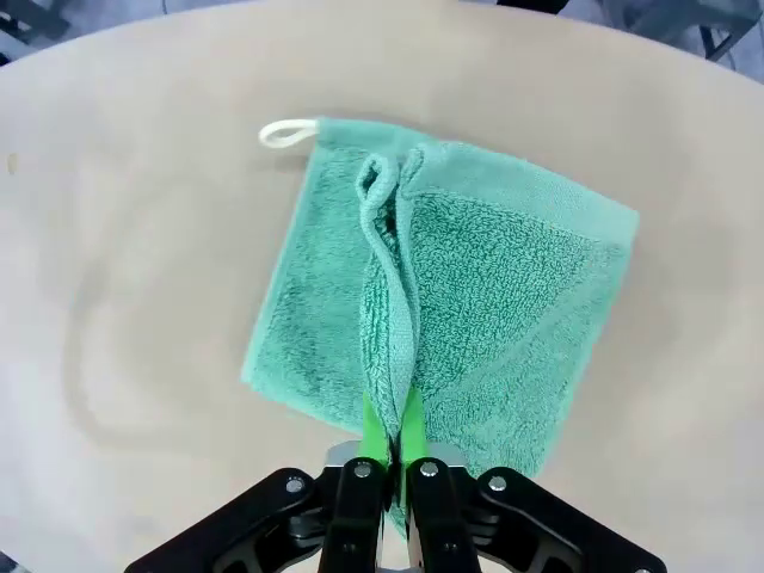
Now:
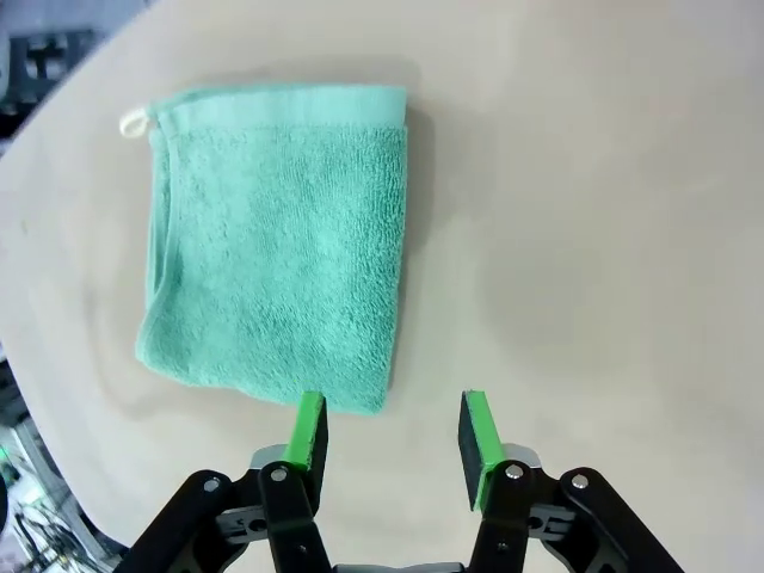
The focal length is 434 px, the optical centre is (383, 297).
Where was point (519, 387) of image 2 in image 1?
[588, 478]
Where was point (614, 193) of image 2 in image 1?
[696, 346]
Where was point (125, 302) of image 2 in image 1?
[155, 312]
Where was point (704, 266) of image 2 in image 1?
[728, 404]
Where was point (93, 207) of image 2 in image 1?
[148, 182]
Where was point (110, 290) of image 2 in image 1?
[134, 291]
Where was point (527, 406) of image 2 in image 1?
[587, 493]
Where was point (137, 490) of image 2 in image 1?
[68, 515]
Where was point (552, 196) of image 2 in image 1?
[662, 339]
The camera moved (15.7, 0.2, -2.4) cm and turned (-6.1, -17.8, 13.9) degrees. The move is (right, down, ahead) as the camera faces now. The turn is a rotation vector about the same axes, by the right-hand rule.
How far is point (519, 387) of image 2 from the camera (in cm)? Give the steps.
Match in image 1: (588, 478)
Lens distortion: too large to triangulate
Depth ≈ 22.9 cm
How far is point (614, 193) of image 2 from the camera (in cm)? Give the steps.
Match in image 1: (696, 346)
Lens distortion: too large to triangulate
Depth ≈ 18.1 cm
